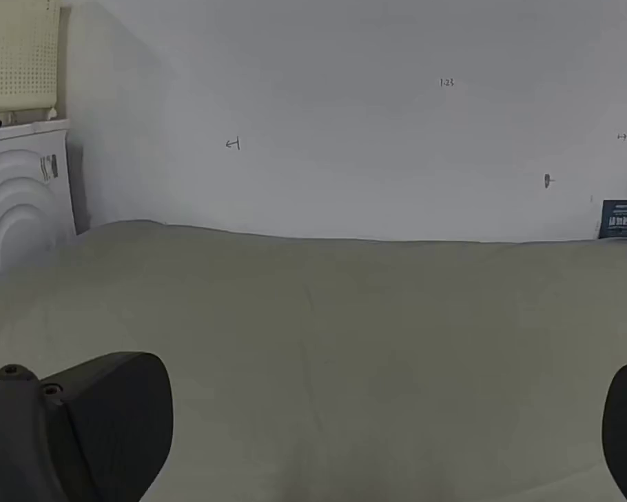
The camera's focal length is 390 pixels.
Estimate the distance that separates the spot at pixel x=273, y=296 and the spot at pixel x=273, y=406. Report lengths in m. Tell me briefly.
Estimated: 0.328 m.
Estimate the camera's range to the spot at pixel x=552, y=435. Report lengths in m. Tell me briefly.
0.387 m from the camera.
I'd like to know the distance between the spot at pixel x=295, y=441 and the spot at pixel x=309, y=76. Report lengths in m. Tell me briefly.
Roughly 0.948 m.
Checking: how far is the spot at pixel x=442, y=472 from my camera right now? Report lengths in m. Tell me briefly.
Somewhere near 0.373 m.
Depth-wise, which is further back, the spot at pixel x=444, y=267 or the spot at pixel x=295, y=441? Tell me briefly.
The spot at pixel x=444, y=267 lies farther out.
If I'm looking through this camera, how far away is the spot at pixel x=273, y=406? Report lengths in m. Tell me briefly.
The spot at pixel x=273, y=406 sits about 0.494 m away.
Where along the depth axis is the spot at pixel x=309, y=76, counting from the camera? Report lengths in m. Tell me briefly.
Roughly 1.051 m.
